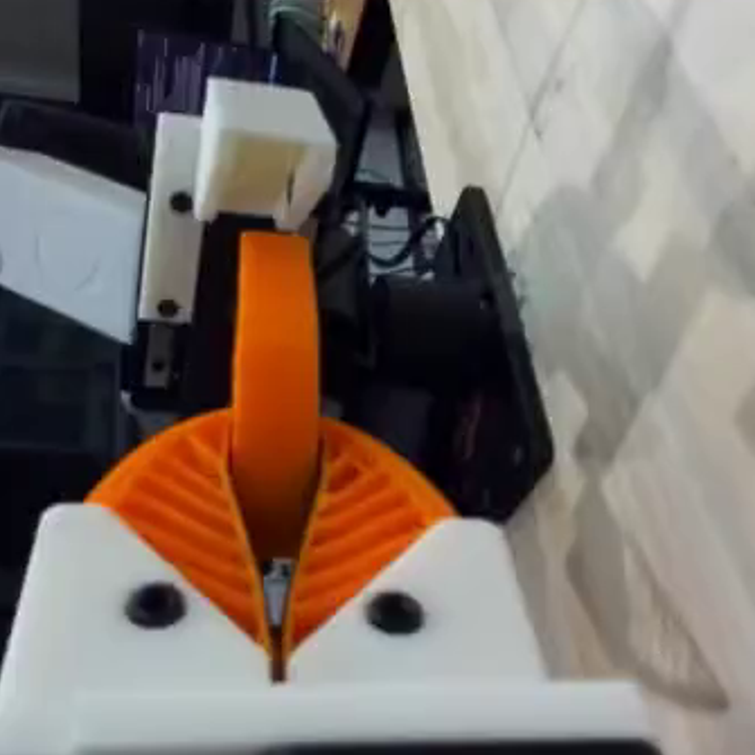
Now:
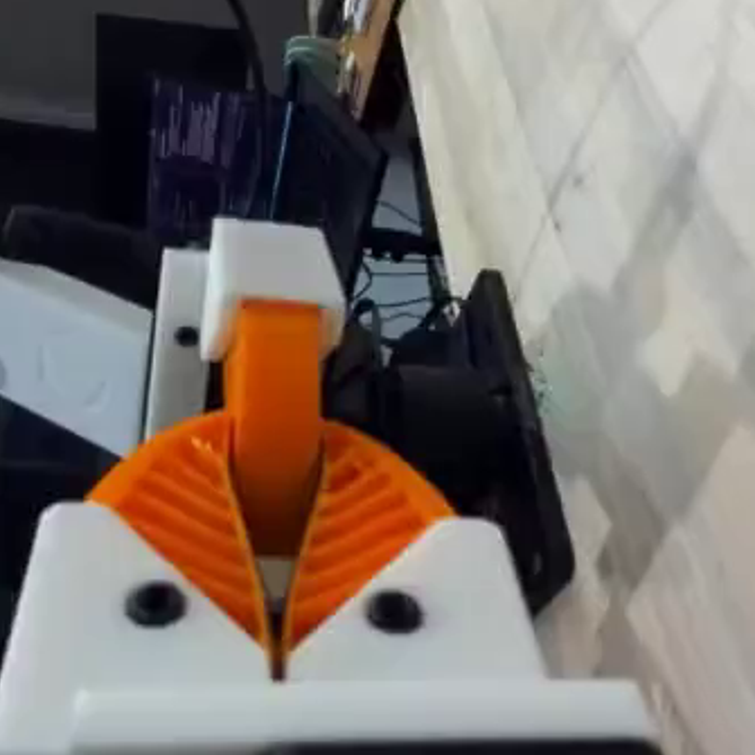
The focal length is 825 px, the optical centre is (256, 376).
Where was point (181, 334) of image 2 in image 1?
[175, 200]
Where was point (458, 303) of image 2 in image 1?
[442, 223]
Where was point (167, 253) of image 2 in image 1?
[155, 112]
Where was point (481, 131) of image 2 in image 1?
[463, 58]
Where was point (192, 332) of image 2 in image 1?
[186, 196]
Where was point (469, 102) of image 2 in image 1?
[452, 31]
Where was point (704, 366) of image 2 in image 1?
[677, 240]
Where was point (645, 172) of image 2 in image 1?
[622, 65]
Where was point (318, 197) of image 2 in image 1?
hidden
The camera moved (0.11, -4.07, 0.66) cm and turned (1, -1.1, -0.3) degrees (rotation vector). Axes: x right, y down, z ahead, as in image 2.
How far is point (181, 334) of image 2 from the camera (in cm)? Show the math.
Same point in image 1: (175, 200)
Lens distortion: small
Corrected for the turn = (175, 200) rotated by (-1, 1.1, 0.3) degrees = (192, 215)
Parallax in y = 215 - 334 = -119 px
Pixels from centre = 215 - 376 = -161 px
Depth = (focal length · move down - pixels from centre · move ahead) / parallax = (825 · (-4.07) - (-161) · 0.66) / (-119) = (-3357.75 - (-106.26)) / (-119) = -3251.49 / (-119) = 27.3 cm
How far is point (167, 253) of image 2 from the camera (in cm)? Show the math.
Same point in image 1: (155, 112)
Lens distortion: small
Corrected for the turn = (155, 112) rotated by (-1, 1.1, 0.3) degrees = (173, 128)
Parallax in y = 128 - 253 = -125 px
Pixels from centre = 128 - 376 = -248 px
Depth = (focal length · move down - pixels from centre · move ahead) / parallax = (825 · (-4.07) - (-248) · 0.66) / (-125) = (-3357.75 - (-163.68)) / (-125) = -3194.07 / (-125) = 25.6 cm
